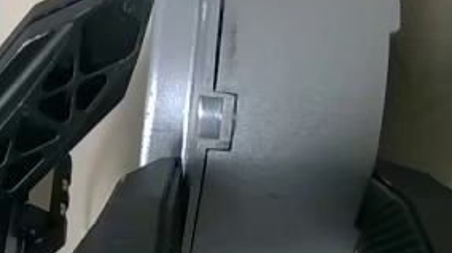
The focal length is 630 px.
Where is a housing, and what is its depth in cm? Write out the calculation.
Location: (304, 46)
Opposite edges: (150, 78), (382, 106)
Apparent span = sqrt((382 - 150)**2 + (106 - 78)**2) = 234 px
Physical span ~ 3.2 cm
Depth = focal length * physical span / apparent span = 630 * 3.2 / 234 = 8.6 cm
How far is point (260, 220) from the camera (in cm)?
8.7
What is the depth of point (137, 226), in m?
0.072
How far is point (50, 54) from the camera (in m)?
0.130
